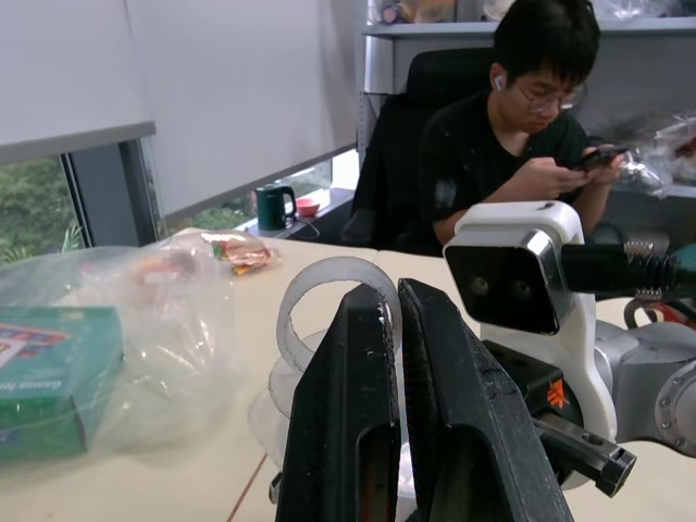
**I'd like the distance from the camera to point <364, 265>. Give it in m. Digits only.**
0.103

**Tell me how far into the scene point <245, 257> sits, measured from the camera. Give it in m. Digits only.**
0.632

**Relative to point <626, 358>, how far back does point <111, 127> sit? Give it in m. Digits only.**
0.628

**Check the photo: how much farther is the seated person at <522, 141> than point <207, 409>? Give it in m. Digits only.**
0.548

**How far would I have to move to get from the seated person at <522, 141> to point <197, 447> in a straight line? Give it in m. Digits only.**
0.870

**Which is closer to where the photo was taken from, point <197, 447> or point <170, 287>?**
point <197, 447>

**What is the distance between point <245, 257> and point <364, 265>, measured point to point? Give it in m. Digits only.**
0.551

